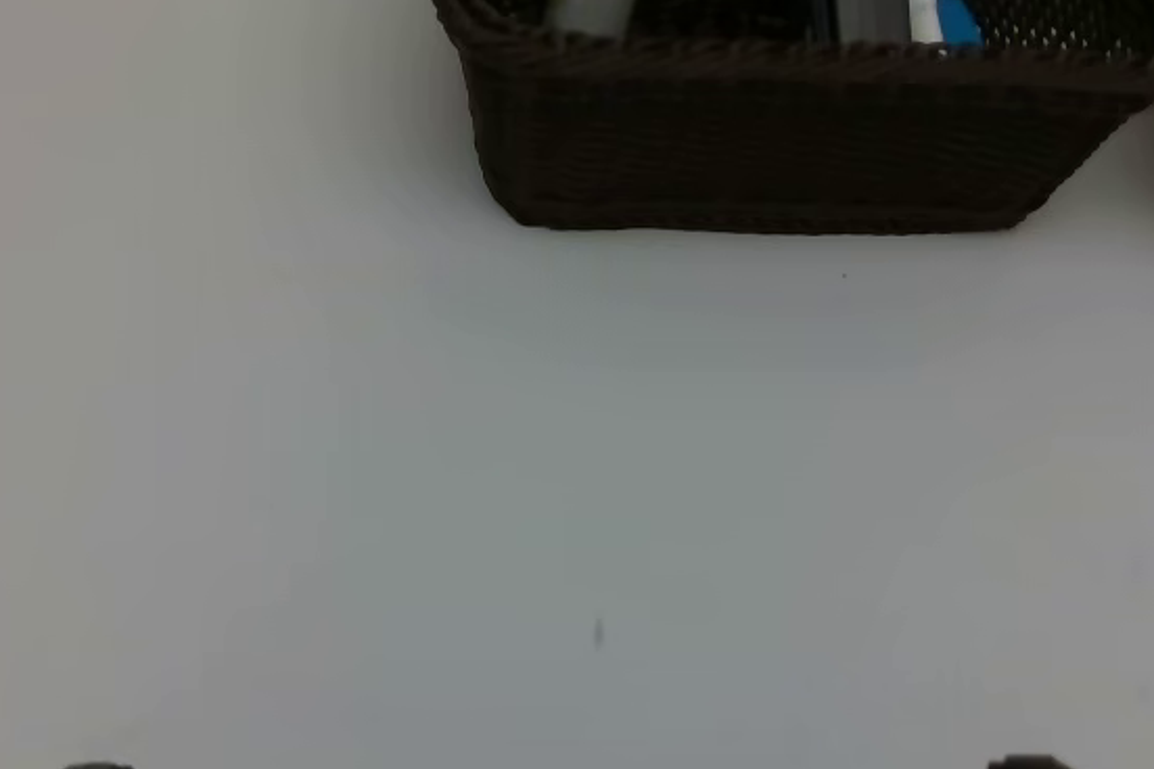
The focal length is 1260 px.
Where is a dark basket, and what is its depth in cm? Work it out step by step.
Position in the image: (768, 141)
Edge pixels: (469, 109), (1144, 109)
Size in pixels = 1144 - 469 = 675 px
Actual size: about 25.0 cm
Distance from the camera = focal length * actual size / size in pixels = 1260 * 25.0 / 675 = 46.7 cm
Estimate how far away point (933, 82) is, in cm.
44.6
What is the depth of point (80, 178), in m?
0.52
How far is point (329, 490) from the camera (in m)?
0.44
